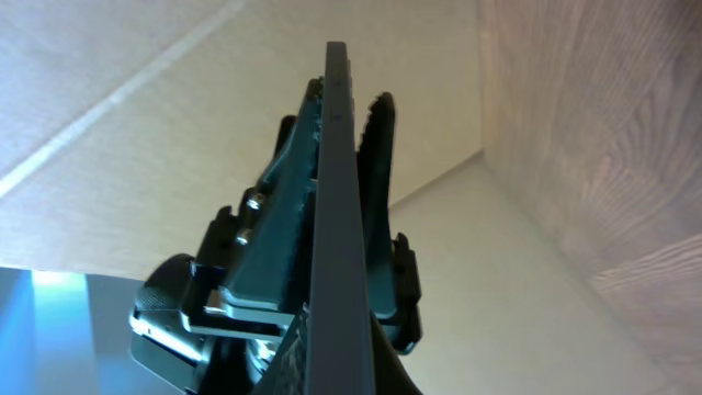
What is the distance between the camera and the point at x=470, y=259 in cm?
88.7 cm
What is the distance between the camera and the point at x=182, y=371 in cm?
20.9 cm
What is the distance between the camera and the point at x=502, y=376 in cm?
80.6 cm
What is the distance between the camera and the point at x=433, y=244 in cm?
91.5 cm
